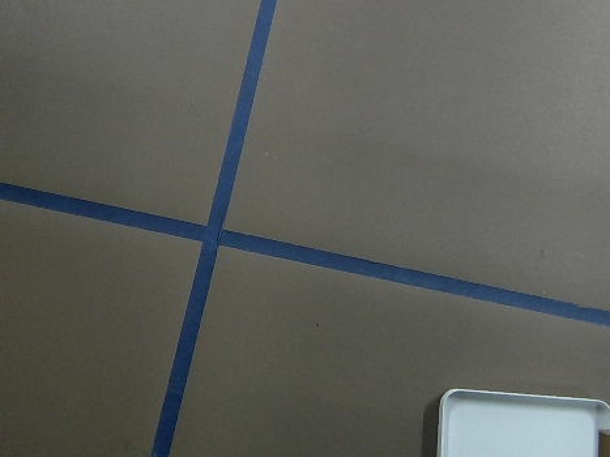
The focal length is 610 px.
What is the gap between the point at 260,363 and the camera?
1.174 ft

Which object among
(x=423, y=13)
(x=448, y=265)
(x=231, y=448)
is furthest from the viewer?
(x=423, y=13)

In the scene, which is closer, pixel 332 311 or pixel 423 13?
pixel 332 311

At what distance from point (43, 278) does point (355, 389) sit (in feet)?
0.631

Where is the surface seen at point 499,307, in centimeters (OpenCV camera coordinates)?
(12.1, 4.9, 37.2)

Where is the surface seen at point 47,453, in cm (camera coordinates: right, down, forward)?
(-14.1, 12.4, 34.2)

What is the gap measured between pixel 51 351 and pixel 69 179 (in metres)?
0.101

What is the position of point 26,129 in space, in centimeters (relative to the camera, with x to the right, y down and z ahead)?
(-16.7, -6.0, 37.4)

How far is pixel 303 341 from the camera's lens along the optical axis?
0.362 metres

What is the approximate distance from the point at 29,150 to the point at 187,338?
14.8 cm

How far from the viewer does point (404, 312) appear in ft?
1.208

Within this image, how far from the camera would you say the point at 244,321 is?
0.361 m

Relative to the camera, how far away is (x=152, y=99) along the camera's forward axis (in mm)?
383

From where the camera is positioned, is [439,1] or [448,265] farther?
[439,1]

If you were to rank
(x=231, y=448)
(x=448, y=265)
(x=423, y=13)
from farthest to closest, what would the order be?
(x=423, y=13), (x=448, y=265), (x=231, y=448)

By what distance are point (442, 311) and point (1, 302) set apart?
25.7 centimetres

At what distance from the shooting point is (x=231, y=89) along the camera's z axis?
1.270 feet

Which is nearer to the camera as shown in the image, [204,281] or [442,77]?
[204,281]

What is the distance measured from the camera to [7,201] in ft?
1.201

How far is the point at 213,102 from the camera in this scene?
0.385 metres

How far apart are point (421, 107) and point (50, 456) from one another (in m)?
0.301

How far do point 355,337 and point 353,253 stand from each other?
5.1 centimetres

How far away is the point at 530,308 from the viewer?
37.3 centimetres
